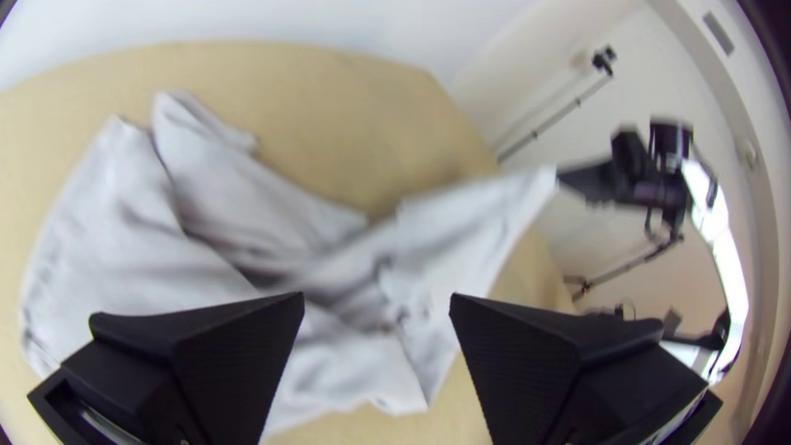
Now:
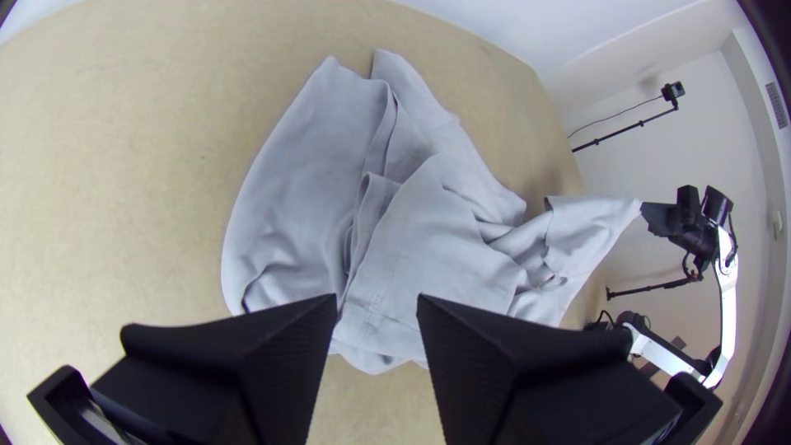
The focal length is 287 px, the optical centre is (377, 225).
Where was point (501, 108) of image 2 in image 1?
[357, 117]
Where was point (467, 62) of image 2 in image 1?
[310, 78]
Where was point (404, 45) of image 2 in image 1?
[217, 81]
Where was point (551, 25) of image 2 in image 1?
[433, 16]
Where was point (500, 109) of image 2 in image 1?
[355, 118]
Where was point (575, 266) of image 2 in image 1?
[452, 292]
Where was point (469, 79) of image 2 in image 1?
[306, 95]
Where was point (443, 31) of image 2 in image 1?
[284, 53]
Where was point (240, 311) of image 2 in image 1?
[44, 357]
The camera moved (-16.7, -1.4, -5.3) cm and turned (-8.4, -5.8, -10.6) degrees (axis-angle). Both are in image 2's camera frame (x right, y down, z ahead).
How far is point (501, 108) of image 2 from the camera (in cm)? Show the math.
Same point in image 1: (357, 117)
Lens distortion: too large to triangulate
Depth by eye ≈ 42.2 cm
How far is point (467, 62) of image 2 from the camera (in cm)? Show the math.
Same point in image 1: (310, 78)
Lens distortion: too large to triangulate
Depth by eye ≈ 40.3 cm
